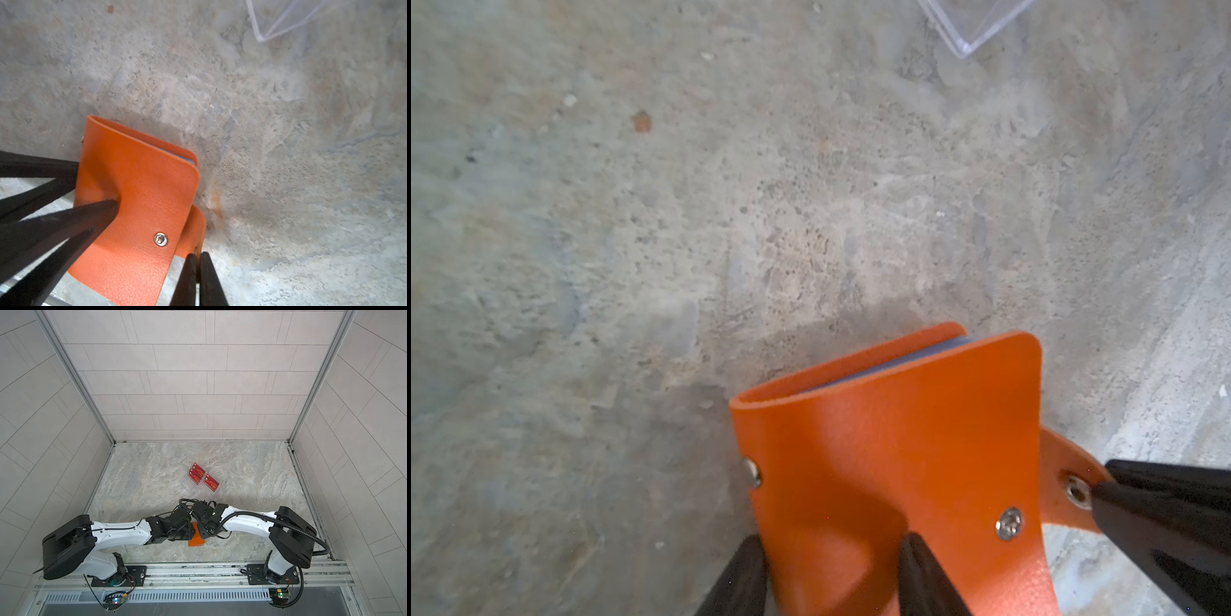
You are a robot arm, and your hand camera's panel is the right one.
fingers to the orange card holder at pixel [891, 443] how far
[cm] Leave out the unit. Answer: 3.2
